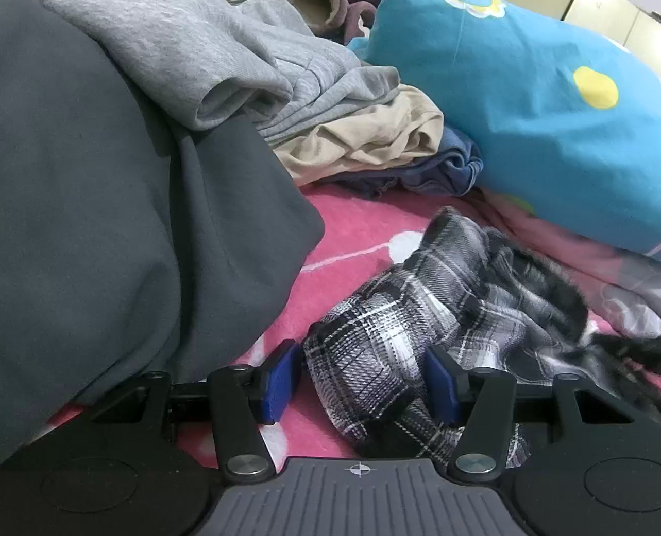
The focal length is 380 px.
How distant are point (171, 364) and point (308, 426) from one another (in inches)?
2.03

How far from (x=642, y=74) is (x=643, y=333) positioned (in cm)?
32.0

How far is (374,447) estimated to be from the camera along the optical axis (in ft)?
0.394

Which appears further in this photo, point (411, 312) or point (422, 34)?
point (422, 34)

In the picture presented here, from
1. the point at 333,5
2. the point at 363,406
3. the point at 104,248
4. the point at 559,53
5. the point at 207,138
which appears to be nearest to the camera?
the point at 104,248

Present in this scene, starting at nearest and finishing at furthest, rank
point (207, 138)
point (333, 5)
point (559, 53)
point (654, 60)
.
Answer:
point (207, 138) < point (559, 53) < point (333, 5) < point (654, 60)

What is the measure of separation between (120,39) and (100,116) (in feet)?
0.155

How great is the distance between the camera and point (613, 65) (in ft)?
0.982

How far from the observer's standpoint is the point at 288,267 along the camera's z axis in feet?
0.549

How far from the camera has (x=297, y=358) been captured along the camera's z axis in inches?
5.41

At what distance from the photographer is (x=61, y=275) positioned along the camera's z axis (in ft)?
0.256

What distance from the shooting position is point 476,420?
7.2cm

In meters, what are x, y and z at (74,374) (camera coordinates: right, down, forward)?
(-0.060, 0.025, 0.074)

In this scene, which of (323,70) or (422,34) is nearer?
(323,70)

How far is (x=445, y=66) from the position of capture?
0.989 feet

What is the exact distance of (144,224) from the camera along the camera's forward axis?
117mm

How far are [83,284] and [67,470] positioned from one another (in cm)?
4.8

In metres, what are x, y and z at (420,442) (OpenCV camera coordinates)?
(0.027, 0.054, 0.108)

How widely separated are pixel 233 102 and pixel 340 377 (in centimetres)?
14.5

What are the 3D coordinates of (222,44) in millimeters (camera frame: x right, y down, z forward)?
(-51, -100, 149)

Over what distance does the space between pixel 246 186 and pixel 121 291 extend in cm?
8.5

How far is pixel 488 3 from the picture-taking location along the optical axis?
28.0cm

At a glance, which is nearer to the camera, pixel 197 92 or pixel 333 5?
pixel 197 92
